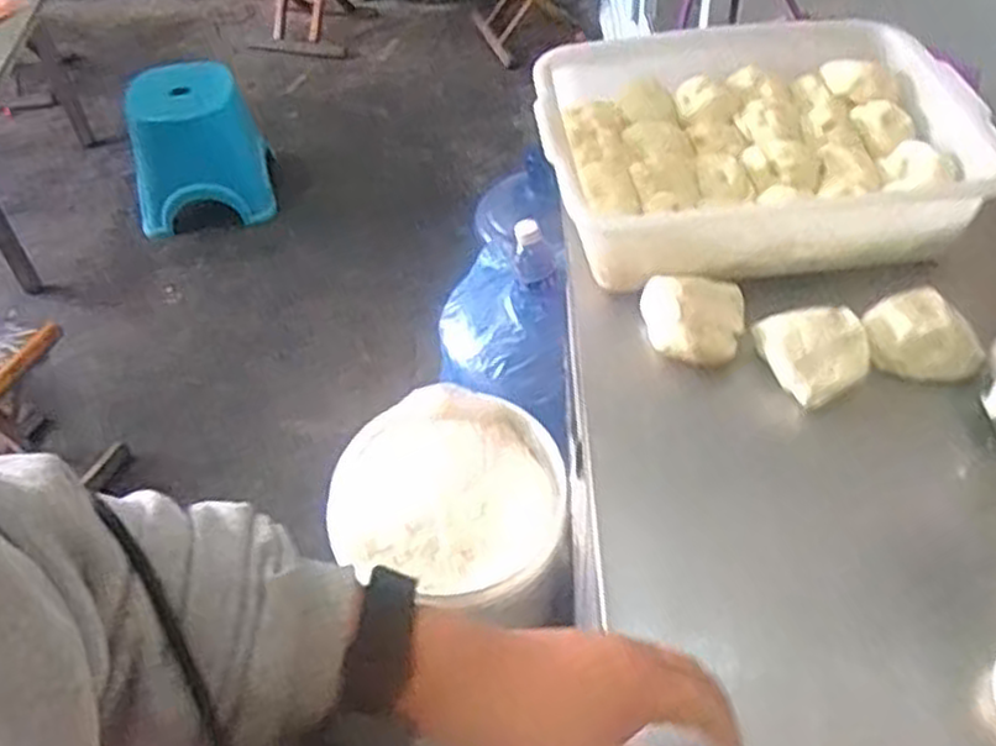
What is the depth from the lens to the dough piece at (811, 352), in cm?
65.9
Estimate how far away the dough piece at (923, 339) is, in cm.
66.8
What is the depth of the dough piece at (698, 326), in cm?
68.5
